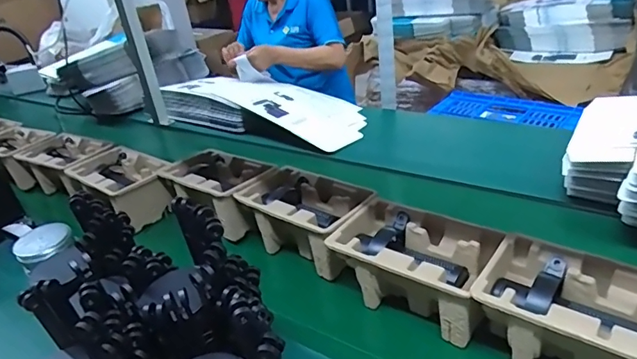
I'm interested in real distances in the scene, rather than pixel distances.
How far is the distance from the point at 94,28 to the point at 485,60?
200.0 cm

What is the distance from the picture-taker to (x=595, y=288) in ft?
1.849

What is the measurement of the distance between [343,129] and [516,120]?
591mm

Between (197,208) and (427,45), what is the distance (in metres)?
1.631

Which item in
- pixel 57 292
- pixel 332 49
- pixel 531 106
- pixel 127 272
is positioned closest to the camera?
pixel 127 272

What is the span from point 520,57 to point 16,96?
2.410 metres

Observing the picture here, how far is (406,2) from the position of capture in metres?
2.200

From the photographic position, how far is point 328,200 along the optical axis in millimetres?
848

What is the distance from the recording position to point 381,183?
1.205 m

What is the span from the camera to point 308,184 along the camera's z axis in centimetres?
85.2

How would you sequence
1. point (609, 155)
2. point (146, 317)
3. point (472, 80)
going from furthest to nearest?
point (472, 80) → point (609, 155) → point (146, 317)

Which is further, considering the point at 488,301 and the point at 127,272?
the point at 127,272

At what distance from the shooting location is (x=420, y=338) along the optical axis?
2.199ft

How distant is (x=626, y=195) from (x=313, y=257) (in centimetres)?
52.8

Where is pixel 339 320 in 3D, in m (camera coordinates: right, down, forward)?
(0.035, 0.231, 0.769)

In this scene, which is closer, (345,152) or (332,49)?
(345,152)

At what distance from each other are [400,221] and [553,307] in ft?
0.804

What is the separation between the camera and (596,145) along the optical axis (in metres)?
0.893

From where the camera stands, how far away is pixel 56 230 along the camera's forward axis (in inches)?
34.45

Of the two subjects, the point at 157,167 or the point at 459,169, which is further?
the point at 459,169

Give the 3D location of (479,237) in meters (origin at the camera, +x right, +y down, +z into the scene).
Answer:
(0.230, 0.083, 0.671)

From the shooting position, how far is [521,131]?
133.0 centimetres

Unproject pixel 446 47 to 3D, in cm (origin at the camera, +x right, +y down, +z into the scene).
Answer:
(52.4, -54.3, 191.8)
